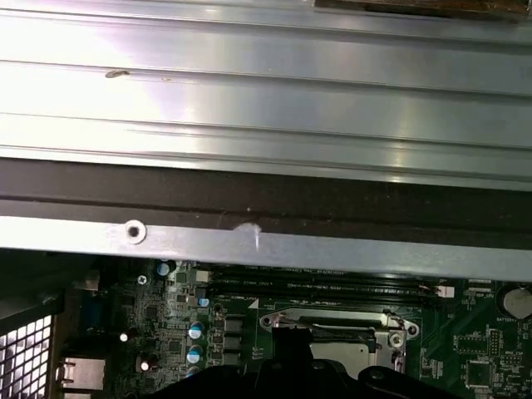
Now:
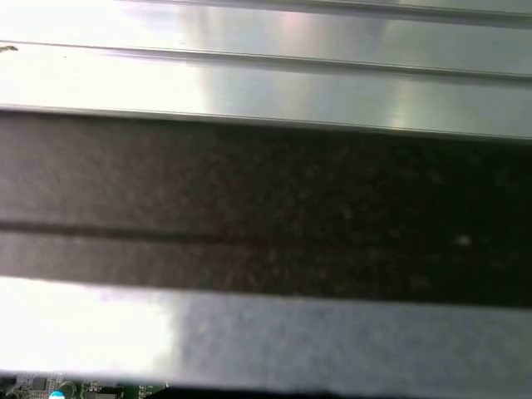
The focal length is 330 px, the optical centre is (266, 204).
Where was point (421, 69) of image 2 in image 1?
[468, 92]
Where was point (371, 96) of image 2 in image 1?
[427, 115]
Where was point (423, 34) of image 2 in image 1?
[471, 63]
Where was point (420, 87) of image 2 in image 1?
[467, 108]
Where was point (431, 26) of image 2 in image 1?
[477, 56]
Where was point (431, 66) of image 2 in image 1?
[476, 90]
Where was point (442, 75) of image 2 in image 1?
[486, 97]
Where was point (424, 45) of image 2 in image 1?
[471, 72]
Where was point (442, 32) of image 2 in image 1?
[486, 61]
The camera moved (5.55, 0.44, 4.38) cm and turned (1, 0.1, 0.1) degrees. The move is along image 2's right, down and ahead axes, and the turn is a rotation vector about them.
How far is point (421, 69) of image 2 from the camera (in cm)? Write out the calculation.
Match in image 1: (468, 92)
Lens distortion: small
With the camera's turn undone = (468, 92) rotated by (-1, -0.1, -0.1) degrees = (466, 98)
Disparity in x = 466 − 421 = 45 px
Pixels from centre = 466 − 266 = 200 px
Depth = (focal length × move right − pixels from centre × move ahead) ÷ disparity = (330 × 5.55 − 200 × 4.38) ÷ 45 = (1831.5 − 876) ÷ 45 = 955.5 ÷ 45 = 21.2 cm
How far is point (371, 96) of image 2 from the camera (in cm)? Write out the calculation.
Match in image 1: (427, 115)
Lens distortion: small
With the camera's turn undone = (427, 115) rotated by (-1, -0.1, -0.1) degrees = (425, 121)
Disparity in x = 425 − 371 = 54 px
Pixels from centre = 425 − 266 = 159 px
Depth = (focal length × move right − pixels from centre × move ahead) ÷ disparity = (330 × 5.55 − 159 × 4.38) ÷ 54 = (1831.5 − 696.42) ÷ 54 = 1135.08 ÷ 54 = 21.0 cm
